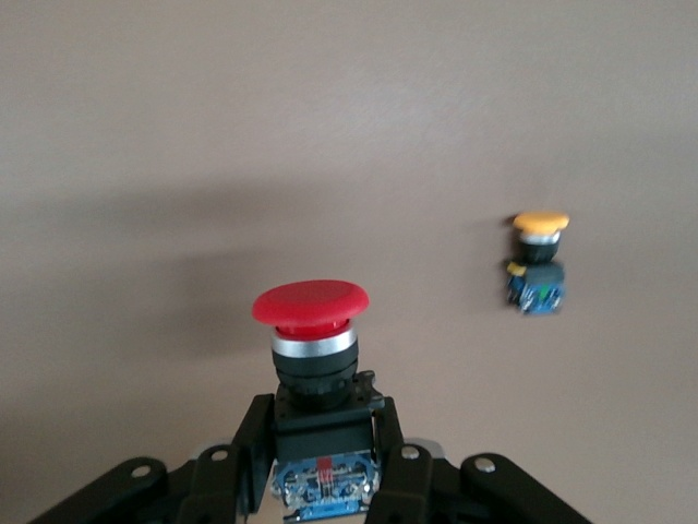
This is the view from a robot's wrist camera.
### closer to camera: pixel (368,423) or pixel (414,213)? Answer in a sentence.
Pixel (368,423) is closer.

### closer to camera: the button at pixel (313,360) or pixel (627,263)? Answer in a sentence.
The button at pixel (313,360) is closer.

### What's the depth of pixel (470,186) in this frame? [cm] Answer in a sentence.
It's about 33.0 cm away.

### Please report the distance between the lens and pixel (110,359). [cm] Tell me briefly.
Somewhere near 33.6 cm.

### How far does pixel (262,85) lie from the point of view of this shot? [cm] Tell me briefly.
Close to 29.7 cm.

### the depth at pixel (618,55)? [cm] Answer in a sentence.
The camera is 31.6 cm from pixel (618,55).

